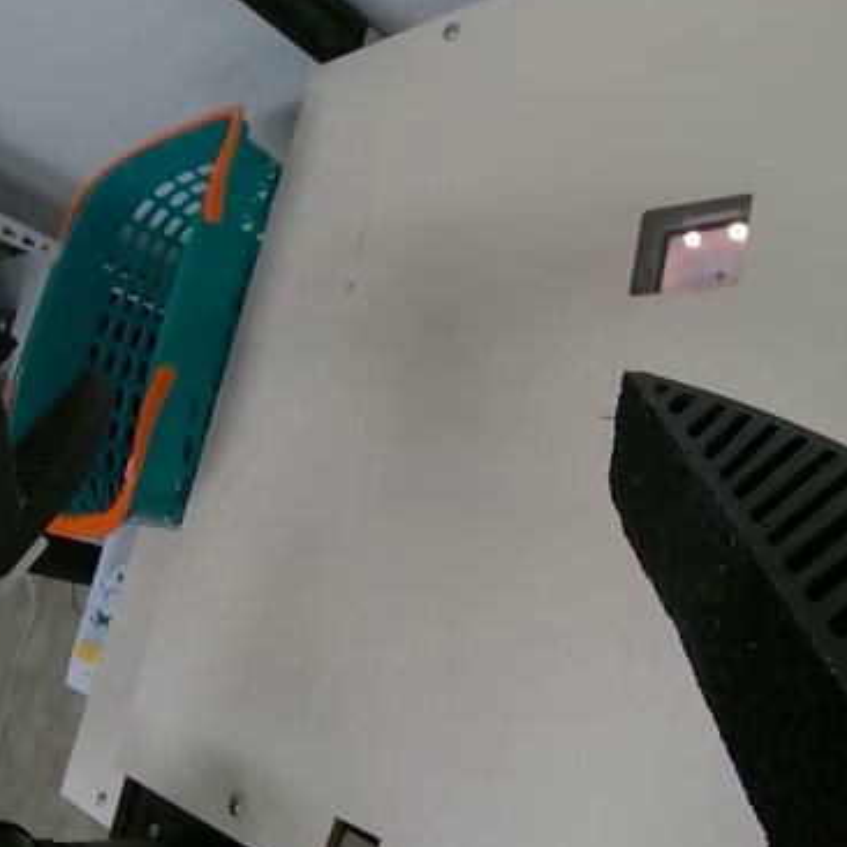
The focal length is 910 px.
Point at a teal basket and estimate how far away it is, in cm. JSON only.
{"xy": [149, 278], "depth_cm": 95.9}
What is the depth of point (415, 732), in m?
0.501
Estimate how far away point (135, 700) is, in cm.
70.0
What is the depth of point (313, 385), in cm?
66.1
